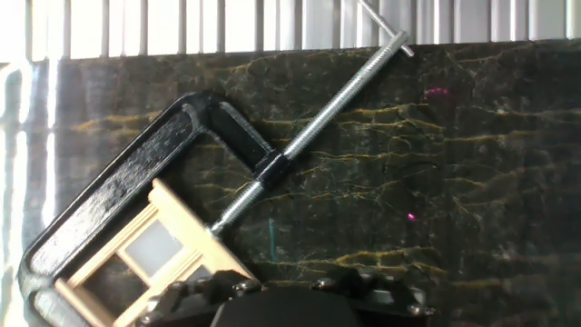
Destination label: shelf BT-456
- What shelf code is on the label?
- The shelf code is BT-456.
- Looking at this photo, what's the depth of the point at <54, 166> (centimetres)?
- around 43cm
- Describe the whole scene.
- A black C-shaped clamp with a silver screw lies diagonally on a dark surface, beside a pale wooden piece with openings. A ridged, light-coloured strip runs along the top, and bright glare shows on the left. Part of a black gripper is visible at the bottom.
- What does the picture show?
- A large clamp and a light wooden frame-like piece lie on a dark, veined surface, with a black gripper at the bottom edge.
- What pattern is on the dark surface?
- It has thin, golden-brown veins like marble.
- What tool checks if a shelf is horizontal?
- A spirit level
